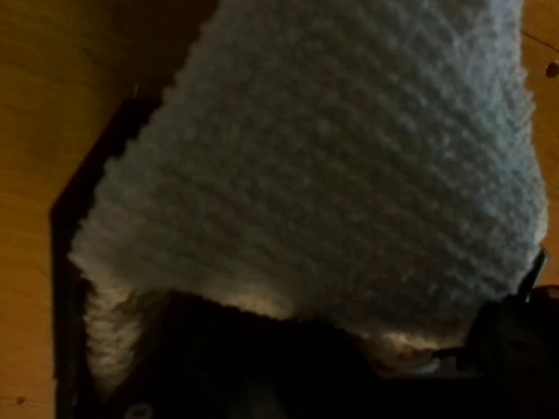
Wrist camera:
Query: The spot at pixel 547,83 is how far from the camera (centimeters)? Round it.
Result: 25
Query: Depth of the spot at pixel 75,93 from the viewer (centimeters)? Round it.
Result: 21
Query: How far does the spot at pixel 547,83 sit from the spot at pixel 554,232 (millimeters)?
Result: 105
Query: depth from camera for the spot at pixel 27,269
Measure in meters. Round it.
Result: 0.24
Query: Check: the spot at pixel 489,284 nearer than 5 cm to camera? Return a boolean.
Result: false
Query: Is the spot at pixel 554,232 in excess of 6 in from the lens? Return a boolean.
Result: true
